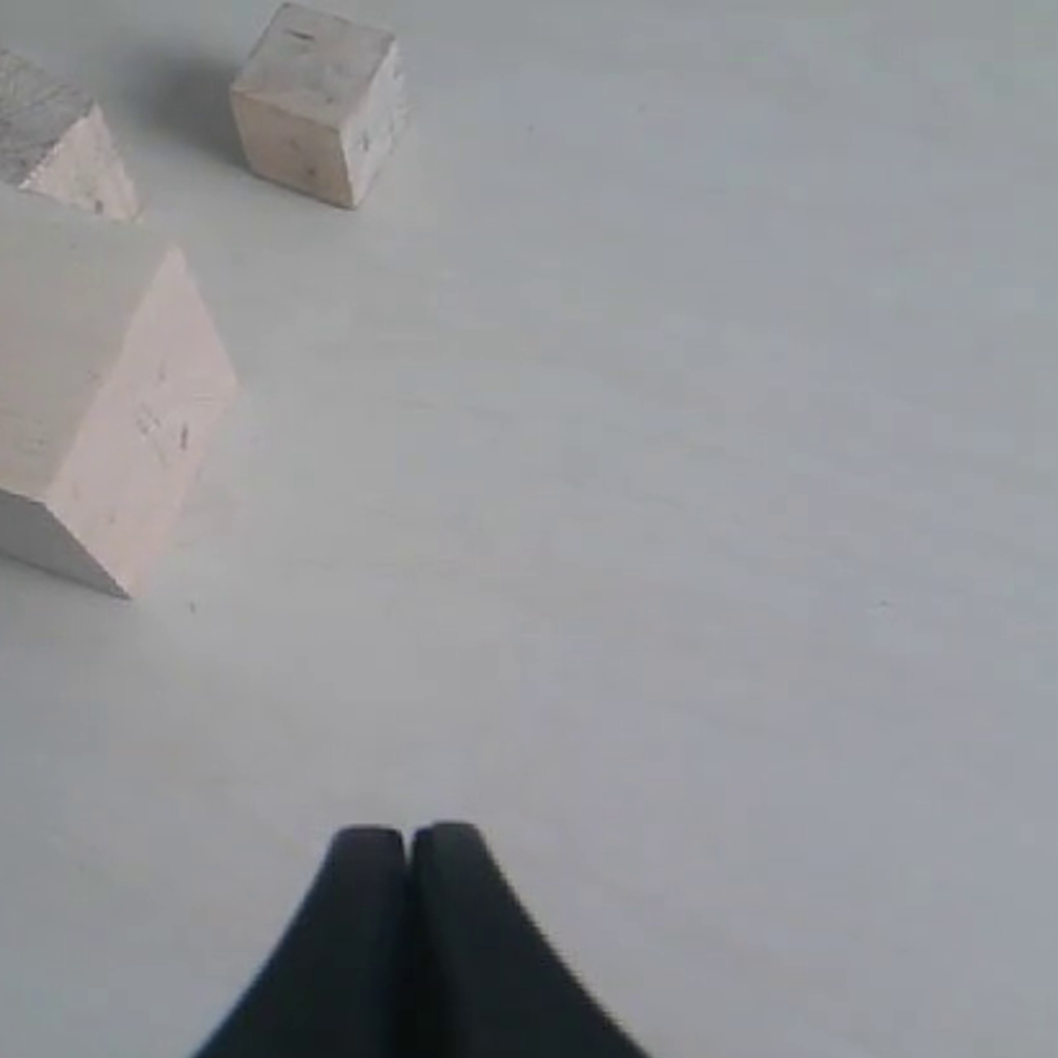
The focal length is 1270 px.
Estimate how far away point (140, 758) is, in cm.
36.4
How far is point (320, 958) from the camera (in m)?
0.09
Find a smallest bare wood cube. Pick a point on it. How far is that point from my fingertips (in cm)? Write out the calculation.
Where the fingertips would meet: pixel (409, 927), depth: about 12.0 cm
Smallest bare wood cube: pixel (320, 101), depth: about 38.7 cm
Forward = object depth - fingertip depth = 38.7 - 12.0 = 26.7 cm
Right of the fingertips: about -2.4 cm
Down from the fingertips: about -17.6 cm
Straight-line distance = sqrt(forward^2 + right^2 + down^2) = sqrt(26.7^2 + (-2.4)^2 + (-17.6)^2) = 32.1 cm
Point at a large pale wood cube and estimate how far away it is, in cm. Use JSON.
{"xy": [11, 366], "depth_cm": 31.7}
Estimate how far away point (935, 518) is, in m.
0.37
